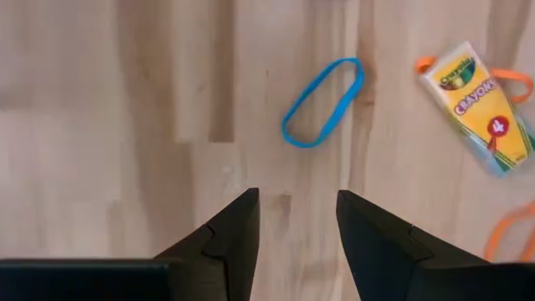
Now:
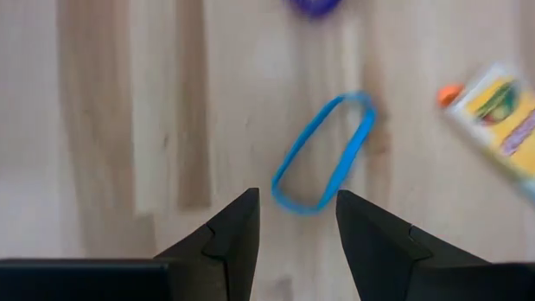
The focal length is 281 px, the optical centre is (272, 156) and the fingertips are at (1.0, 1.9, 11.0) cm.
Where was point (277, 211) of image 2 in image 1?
[283, 144]
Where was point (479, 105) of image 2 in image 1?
[444, 75]
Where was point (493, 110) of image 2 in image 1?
[454, 79]
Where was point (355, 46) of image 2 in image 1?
[356, 18]
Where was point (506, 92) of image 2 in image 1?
[465, 66]
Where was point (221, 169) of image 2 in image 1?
[243, 112]
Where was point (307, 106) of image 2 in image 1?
[313, 65]
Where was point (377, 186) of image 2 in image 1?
[361, 131]
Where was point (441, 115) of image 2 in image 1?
[416, 79]
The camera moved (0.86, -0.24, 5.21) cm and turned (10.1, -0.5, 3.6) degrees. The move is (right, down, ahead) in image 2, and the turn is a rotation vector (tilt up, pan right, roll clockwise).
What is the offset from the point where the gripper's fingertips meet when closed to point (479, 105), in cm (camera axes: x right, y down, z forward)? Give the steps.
In image 1: (444, 75)
Lens distortion: small
Without the rotation = (444, 75) rotated by (-10.1, 0.5, -3.6) degrees = (437, 116)
Shift in x = 437 − 479 = -42 px
Pixels from centre = 437 − 272 = 165 px
Depth = (focal length × move right − pixels from centre × move ahead) ÷ shift = (281 × 0.86 − 165 × 5.21) ÷ (-42) = (241.66 − 859.65) ÷ (-42) = -617.99 ÷ (-42) = 14.7 cm
Right of the camera ≈ 11.0 cm
Down from the camera ≈ -2.7 cm
Offset = (right, down, depth) − fingertips = (11.0, -2.7, 14.7) − (1.0, 1.9, 11.0) = (10.0, -4.6, 3.7) cm
Between the fingers? no
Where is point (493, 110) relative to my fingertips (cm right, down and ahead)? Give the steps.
In image 1: (454, 79)
Lens distortion: small
Without the rotation = (454, 79) rotated by (-10.1, 0.5, -3.6) degrees = (448, 119)
Shift in x = 448 − 493 = -45 px
Pixels from centre = 448 − 272 = 176 px
Depth = (focal length × move right − pixels from centre × move ahead) ÷ shift = (281 × 0.86 − 176 × 5.21) ÷ (-45) = (241.66 − 916.96) ÷ (-45) = -675.3 ÷ (-45) = 15.0 cm
Right of the camera ≈ 12.0 cm
Down from the camera ≈ -2.5 cm
Offset = (right, down, depth) − fingertips = (12.0, -2.5, 15.0) − (1.0, 1.9, 11.0) = (11.0, -4.4, 4.0) cm
Between the fingers? no
